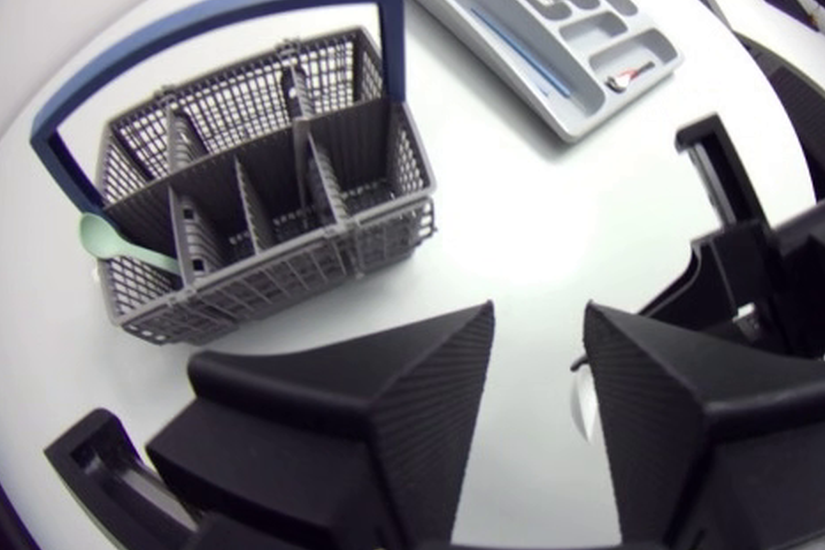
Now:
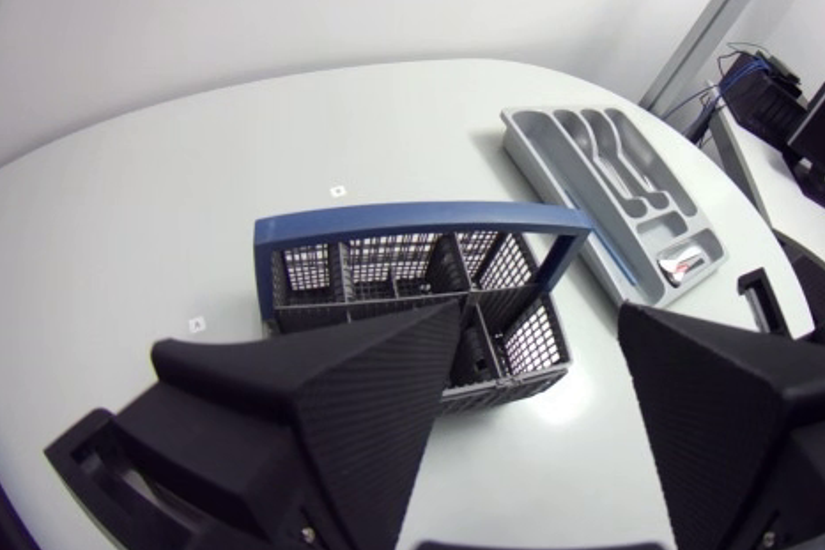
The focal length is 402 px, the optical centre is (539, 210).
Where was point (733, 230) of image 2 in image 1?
[687, 35]
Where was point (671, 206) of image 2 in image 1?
[604, 6]
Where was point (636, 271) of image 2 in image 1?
[568, 81]
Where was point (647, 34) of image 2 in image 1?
out of view
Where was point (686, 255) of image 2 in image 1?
[630, 59]
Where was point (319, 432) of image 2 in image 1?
on the gripper
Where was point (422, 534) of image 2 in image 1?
hidden
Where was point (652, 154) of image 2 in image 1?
out of view
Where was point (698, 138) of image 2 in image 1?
out of view
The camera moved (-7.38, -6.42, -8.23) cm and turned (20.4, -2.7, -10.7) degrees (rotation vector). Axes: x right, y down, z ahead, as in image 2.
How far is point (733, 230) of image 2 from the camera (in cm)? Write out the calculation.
In image 1: (687, 35)
Lens distortion: too large to triangulate
Depth by eye ≈ 76.3 cm
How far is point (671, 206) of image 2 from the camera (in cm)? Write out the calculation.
In image 1: (604, 6)
Lens distortion: too large to triangulate
Depth by eye ≈ 62.7 cm
